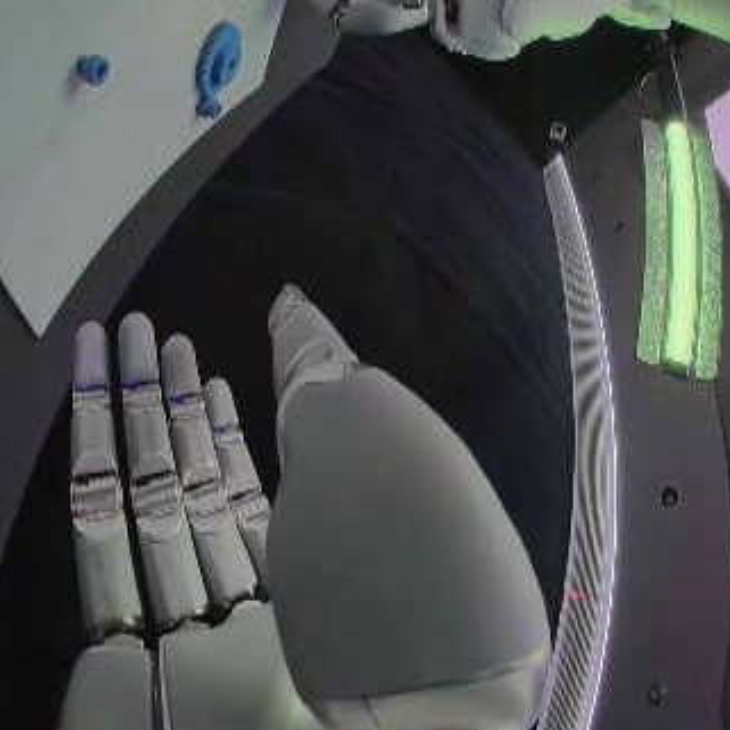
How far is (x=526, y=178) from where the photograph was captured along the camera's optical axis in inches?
85.95

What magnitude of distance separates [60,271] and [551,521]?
156.9cm

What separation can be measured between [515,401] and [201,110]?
4.184 feet

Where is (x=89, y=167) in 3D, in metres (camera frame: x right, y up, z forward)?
(-0.175, 0.116, 0.139)

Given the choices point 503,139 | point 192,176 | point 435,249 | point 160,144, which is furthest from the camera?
point 503,139

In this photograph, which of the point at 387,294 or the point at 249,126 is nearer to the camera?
the point at 249,126

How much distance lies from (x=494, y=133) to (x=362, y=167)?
1.691 m

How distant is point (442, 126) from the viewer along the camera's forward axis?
5.480 ft

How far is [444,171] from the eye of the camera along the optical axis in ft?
4.830

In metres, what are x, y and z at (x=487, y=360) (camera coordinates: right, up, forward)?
(0.484, 0.023, 1.179)

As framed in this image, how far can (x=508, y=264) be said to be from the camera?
4.938 feet

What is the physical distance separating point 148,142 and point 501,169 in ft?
7.445

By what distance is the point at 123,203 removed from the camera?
20.3 cm

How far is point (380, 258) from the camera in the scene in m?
1.034

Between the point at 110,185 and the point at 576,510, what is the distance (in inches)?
68.34

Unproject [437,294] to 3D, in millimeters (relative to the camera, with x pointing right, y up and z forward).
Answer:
(270, 211, 1131)

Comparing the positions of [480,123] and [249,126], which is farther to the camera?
[480,123]

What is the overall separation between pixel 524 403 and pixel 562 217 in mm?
1677

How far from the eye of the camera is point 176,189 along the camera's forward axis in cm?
30.1

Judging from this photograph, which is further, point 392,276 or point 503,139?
point 503,139

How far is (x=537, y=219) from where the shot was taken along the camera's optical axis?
1.999 m

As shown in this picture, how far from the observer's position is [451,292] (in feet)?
3.862

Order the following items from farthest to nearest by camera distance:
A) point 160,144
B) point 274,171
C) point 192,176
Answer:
point 274,171 → point 192,176 → point 160,144
